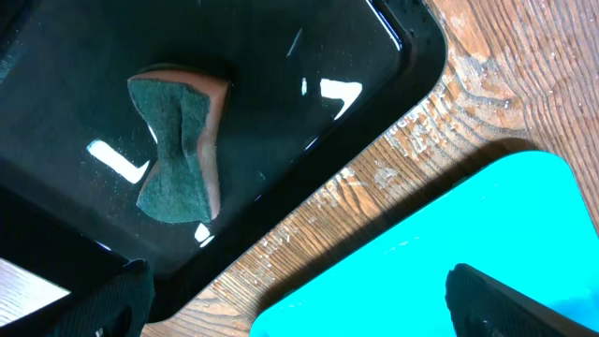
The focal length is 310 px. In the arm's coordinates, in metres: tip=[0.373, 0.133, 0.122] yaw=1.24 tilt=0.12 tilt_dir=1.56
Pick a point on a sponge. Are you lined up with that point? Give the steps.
Sponge: at (178, 96)
Spot straight below the gripper: (279, 144)
Error right in the image ≈ -0.054 m
Error up in the image ≈ 0.038 m
Image right, in the arm's axes = (cos(yaw), sin(yaw)) = (cos(1.24), sin(1.24)) = (0.325, 0.946)
Image up, in the arm's axes = (-sin(yaw), cos(yaw)) = (-0.946, 0.325)
Move = error right × image right + error up × image up = -0.054 × (0.325, 0.946) + 0.038 × (-0.946, 0.325) = (-0.053, -0.039) m
Goal = tip + move = (0.373, 0.133) + (-0.053, -0.039) = (0.320, 0.094) m
Length of the move = √((-0.053)² + (-0.039)²) = 0.066 m
Lined up (within 0.02 m)? 0.066 ≥ 0.02, so no
